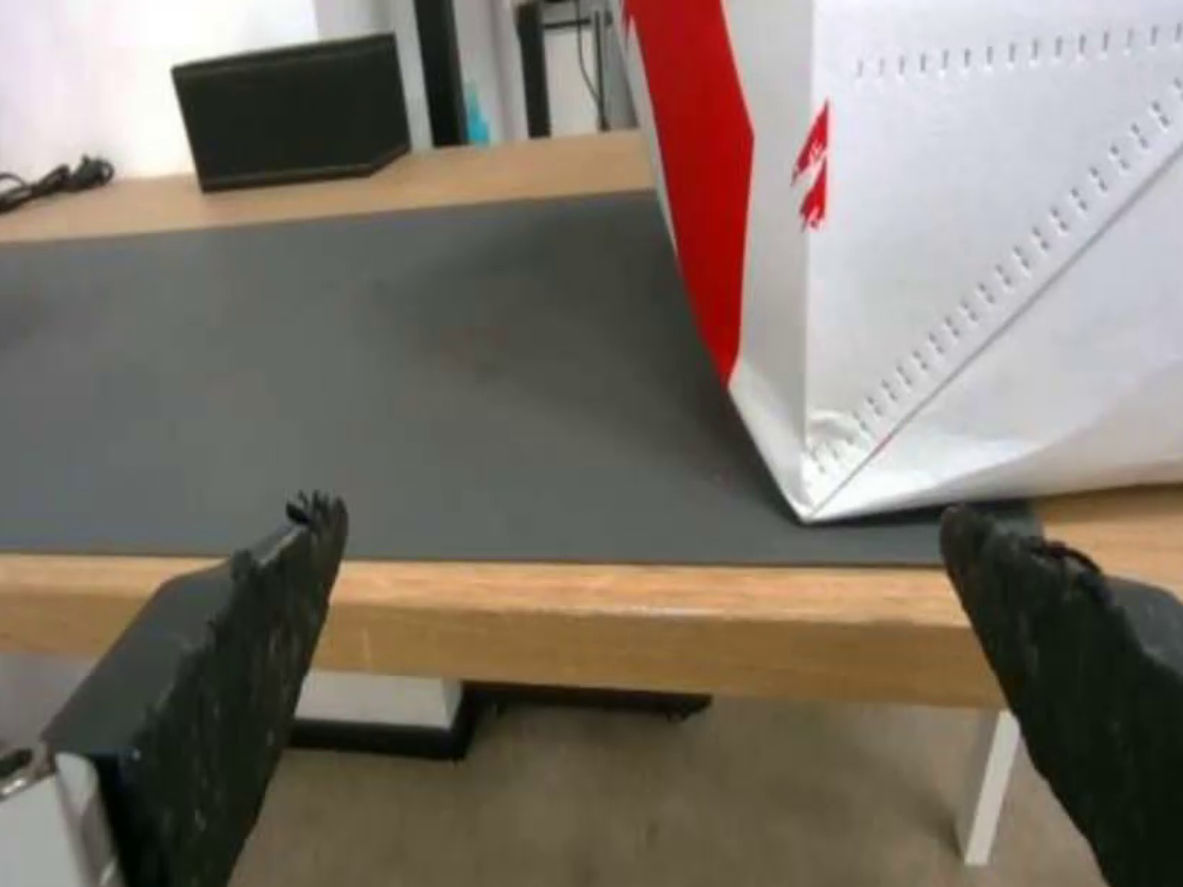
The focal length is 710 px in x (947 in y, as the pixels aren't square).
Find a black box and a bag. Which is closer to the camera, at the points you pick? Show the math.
Black box: pixel (315, 111), depth ≈ 71.7 cm
Bag: pixel (975, 227), depth ≈ 19.3 cm
Comparison: 19.3 < 71.7
Closer: bag
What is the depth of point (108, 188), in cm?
85.6
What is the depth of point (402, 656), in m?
0.234
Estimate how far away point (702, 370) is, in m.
0.315
